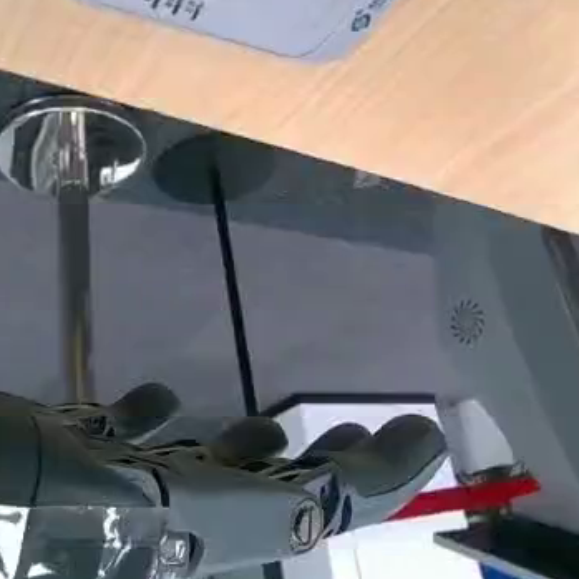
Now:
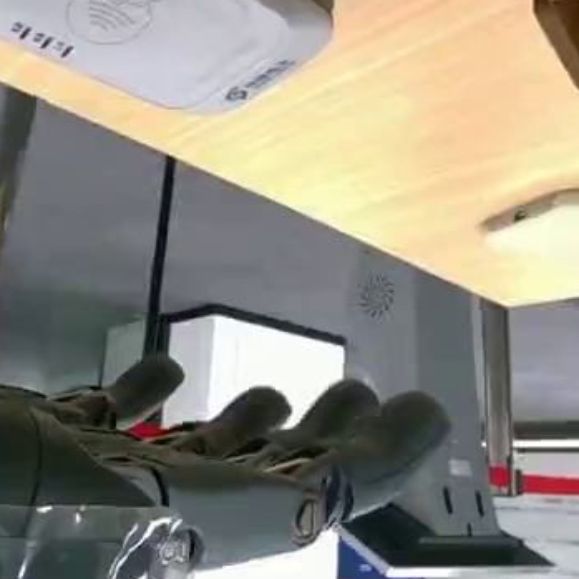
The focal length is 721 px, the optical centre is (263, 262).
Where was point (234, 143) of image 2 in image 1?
[342, 114]
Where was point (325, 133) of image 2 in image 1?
[436, 69]
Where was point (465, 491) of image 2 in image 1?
out of view
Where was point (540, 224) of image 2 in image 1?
out of view
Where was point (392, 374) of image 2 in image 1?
[508, 394]
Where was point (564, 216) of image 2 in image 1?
out of view
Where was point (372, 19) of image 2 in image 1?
out of view
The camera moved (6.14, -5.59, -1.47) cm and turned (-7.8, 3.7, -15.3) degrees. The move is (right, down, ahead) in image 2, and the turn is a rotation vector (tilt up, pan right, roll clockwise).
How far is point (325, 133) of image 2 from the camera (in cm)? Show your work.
Match in image 1: (436, 69)
Lens distortion: small
Corrected for the turn = (436, 69) rotated by (7.8, -3.7, 15.3) degrees = (453, 13)
Shift in x = 453 - 325 = 128 px
Pixels from centre = 453 - 263 = 190 px
Depth = (focal length * move right - pixels from centre * move ahead) / shift = (721 * 6.14 - 190 * (-1.47)) / 128 = (4426.94 - (-279.3)) / 128 = 4706.24 / 128 = 36.8 cm
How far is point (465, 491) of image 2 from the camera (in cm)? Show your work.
Match in image 1: out of view, so can't triangulate
Depth ~ 130.0 cm
